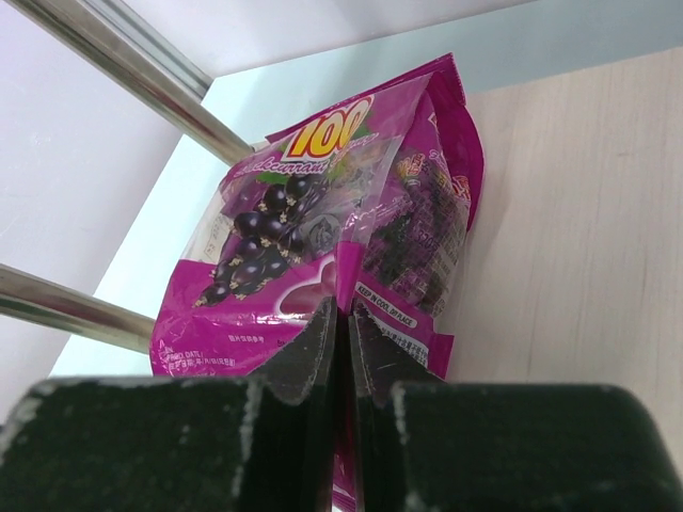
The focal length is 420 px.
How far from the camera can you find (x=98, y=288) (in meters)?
0.589

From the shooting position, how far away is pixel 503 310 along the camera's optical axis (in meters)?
0.179

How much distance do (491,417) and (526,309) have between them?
0.154m

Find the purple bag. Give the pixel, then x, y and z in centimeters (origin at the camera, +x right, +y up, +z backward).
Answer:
[308,213], at (-1.6, 2.0, -17.8)

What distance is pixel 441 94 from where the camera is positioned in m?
0.188

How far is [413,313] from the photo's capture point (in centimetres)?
16.1

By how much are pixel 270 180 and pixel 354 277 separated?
0.092 meters

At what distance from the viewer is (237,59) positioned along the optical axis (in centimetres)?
59.3

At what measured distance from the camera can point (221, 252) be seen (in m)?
0.196

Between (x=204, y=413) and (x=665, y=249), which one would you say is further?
(x=665, y=249)

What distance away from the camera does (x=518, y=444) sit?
0.104ft

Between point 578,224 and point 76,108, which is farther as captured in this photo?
point 76,108

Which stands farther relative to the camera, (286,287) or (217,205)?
(217,205)

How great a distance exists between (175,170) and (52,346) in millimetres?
309

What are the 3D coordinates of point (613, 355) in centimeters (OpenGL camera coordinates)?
(9.5, -3.4, -14.8)

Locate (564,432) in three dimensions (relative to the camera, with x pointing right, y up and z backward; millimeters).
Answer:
(17, -13, -32)

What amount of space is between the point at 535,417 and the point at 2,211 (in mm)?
682

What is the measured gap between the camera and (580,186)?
183mm
